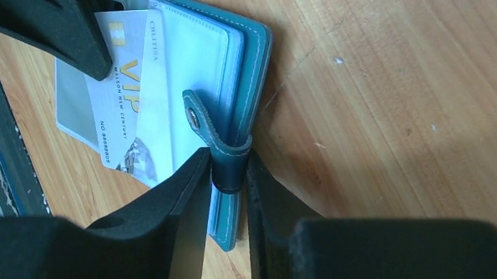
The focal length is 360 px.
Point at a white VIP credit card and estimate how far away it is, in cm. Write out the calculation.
Position in the image: (130, 95)
Endpoints: (121, 11), (132, 174)
Apparent size = √((132 − 121)² + (174 − 11)²) = 163 px
Real size ≈ 8.5 cm
Distance = focal length × real size ÷ apparent size = 360 × 8.5 ÷ 163 = 18.8 cm
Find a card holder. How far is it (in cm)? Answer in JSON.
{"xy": [225, 112], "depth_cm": 14.2}
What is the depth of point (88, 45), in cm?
17.0
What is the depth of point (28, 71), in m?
0.280
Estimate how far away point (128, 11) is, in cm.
16.4
